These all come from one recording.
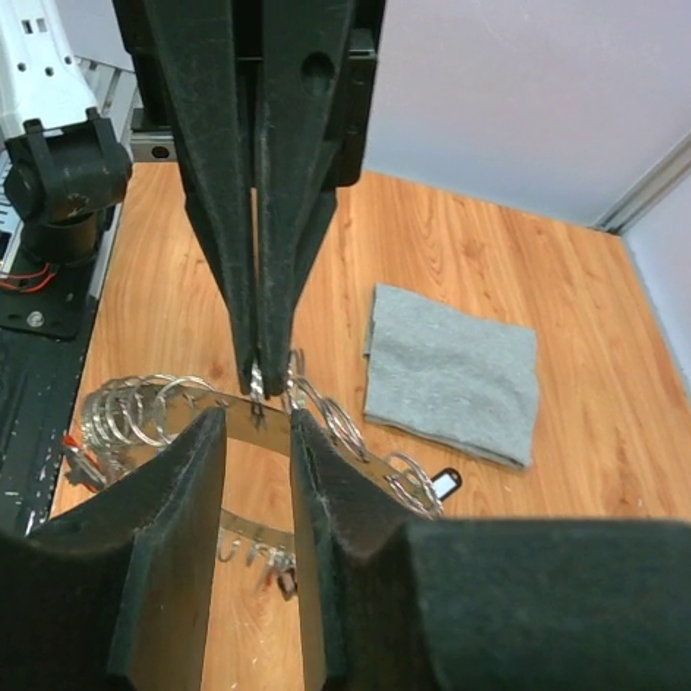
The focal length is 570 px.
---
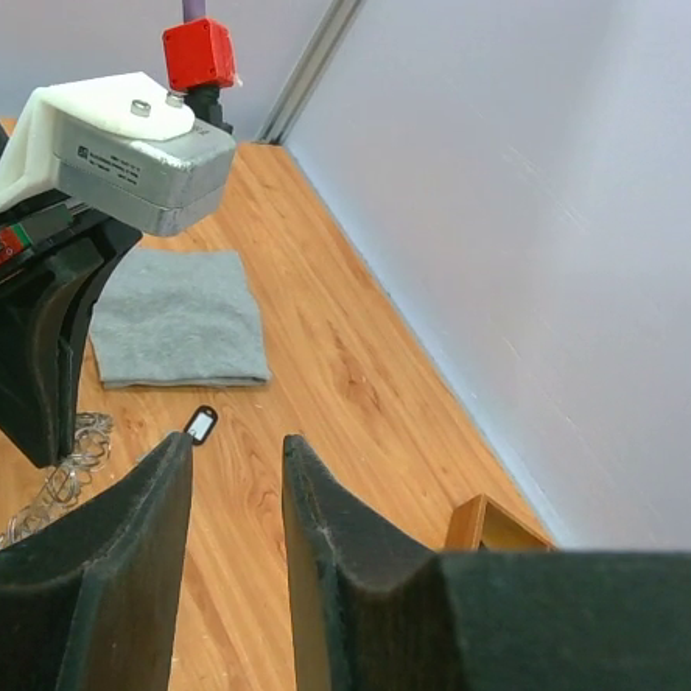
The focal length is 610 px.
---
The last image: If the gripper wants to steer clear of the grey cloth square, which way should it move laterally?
right
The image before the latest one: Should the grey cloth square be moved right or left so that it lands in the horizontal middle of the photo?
left
